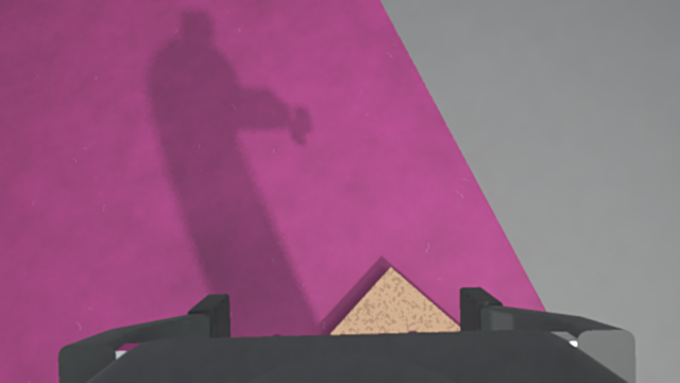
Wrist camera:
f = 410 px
> Right or left: which way to slide the gripper toward the surface at <451, 204>? Reply in plain English.
Right!
> Work out whether, in its camera frame, the gripper shifts up or down to point straight at the surface at <338, 190>. Reply in plain English.
That's a move up.
> How far away along the pointing direction is the surface at <400, 261> from the gripper fingertips? Give it in centimeters. Reply in plain English.
27.4 cm along the approach axis.
> Need the left-right offset of the surface at <338, 190> wrt the fingertips. Give it in centimeters. Reply in plain English.
0.5 cm left, approximately.
> How far forward is the surface at <451, 204>, measured from the fingertips along where the gripper points? Give it in centimeters. Reply in plain English.
Roughly 29.5 cm.
> Does the surface at <400, 261> lie left or right of the jaws? Reply in plain English.
Right.
> How far above or below the gripper's pointing line is the surface at <451, 204> in the wrist camera image? Give it in centimeters. Reply in plain English.
I'd say 2.9 cm up.
